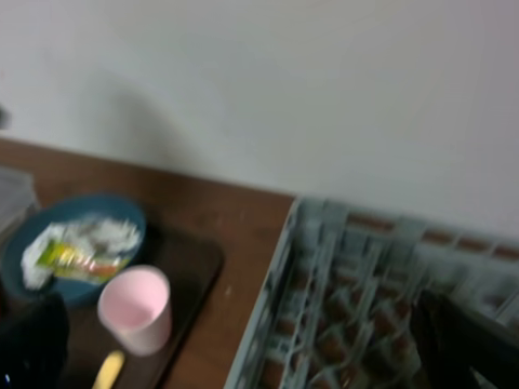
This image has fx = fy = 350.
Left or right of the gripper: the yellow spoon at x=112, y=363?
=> left
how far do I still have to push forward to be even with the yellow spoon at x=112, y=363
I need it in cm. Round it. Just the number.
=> 22
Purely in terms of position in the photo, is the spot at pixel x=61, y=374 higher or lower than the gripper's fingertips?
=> lower
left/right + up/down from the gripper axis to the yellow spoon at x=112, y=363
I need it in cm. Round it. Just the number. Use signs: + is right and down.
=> (-14, 28)
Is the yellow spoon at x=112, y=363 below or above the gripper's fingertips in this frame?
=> below
